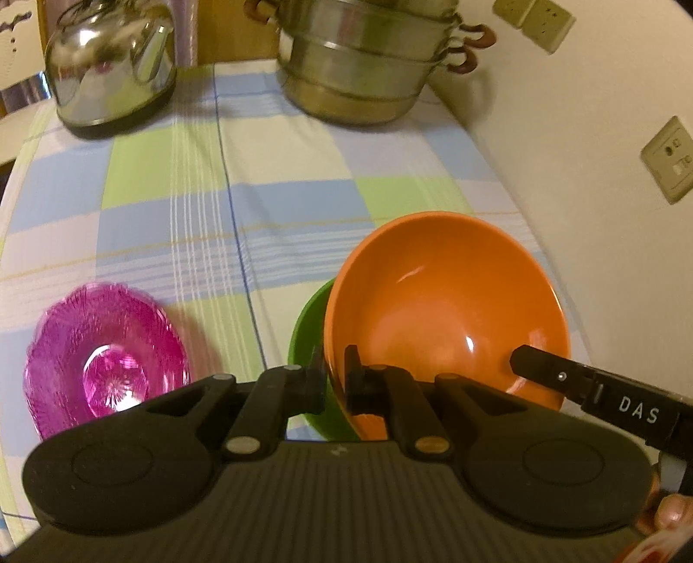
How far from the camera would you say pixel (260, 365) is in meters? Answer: 0.302m.
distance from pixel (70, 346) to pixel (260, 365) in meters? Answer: 0.205m.
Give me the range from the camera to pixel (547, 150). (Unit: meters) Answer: 0.424m.
